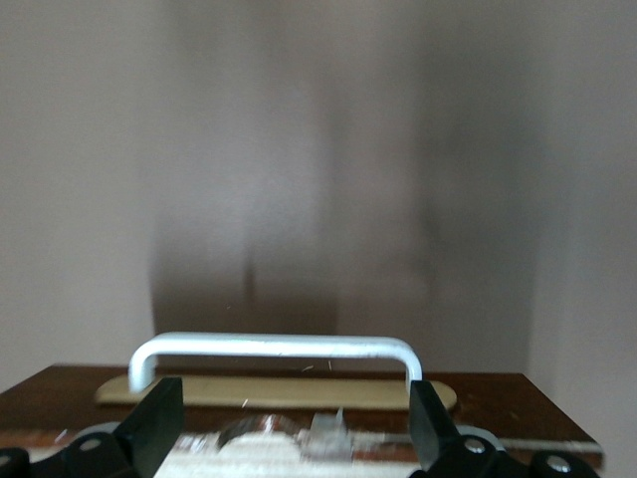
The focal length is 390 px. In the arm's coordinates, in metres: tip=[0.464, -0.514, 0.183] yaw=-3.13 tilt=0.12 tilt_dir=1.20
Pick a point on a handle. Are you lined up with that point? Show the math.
Handle: at (273, 352)
Where the gripper would land: (320, 268)
Error right in the picture ≈ -0.020 m
Error up in the picture ≈ -0.012 m
Picture right, in the arm's axes = (cos(yaw), sin(yaw)) = (cos(-3.13), sin(-3.13)) = (-1.000, -0.012)
Picture up, in the arm's axes = (-sin(yaw), cos(yaw)) = (0.012, -1.000)
Move = error right * picture right + error up * picture up = -0.020 * (-1.000, -0.012) + (-0.012) * (0.012, -1.000) = (0.020, 0.012) m
Goal = tip + move = (0.464, -0.514) + (0.020, 0.012) = (0.484, -0.502) m
Length of the move = sqrt(0.020^2 + 0.012^2) = 0.023 m
Lined up (within 0.02 m)? 0.023 >= 0.02, so no
